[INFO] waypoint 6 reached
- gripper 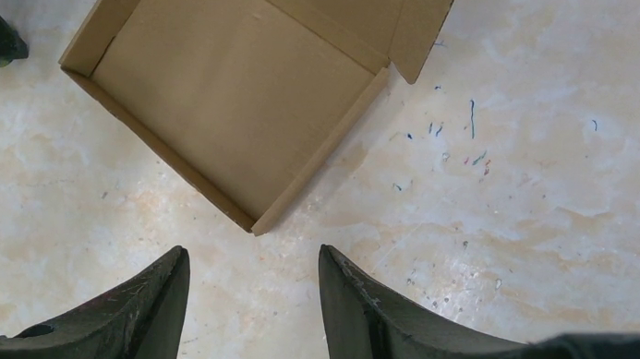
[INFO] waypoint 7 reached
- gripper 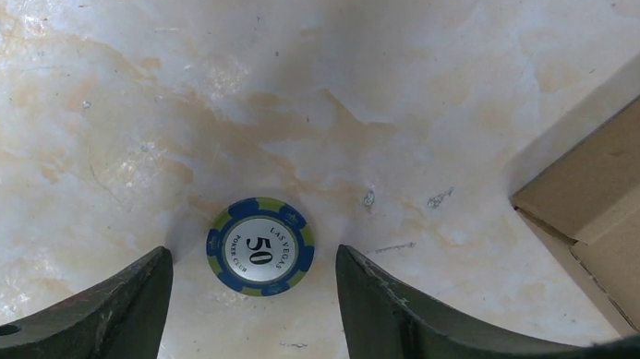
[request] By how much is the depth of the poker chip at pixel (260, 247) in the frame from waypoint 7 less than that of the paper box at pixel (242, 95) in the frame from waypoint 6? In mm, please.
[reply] 141 mm.
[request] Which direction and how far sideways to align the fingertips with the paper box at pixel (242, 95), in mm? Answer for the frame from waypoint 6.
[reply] Left 12 mm.
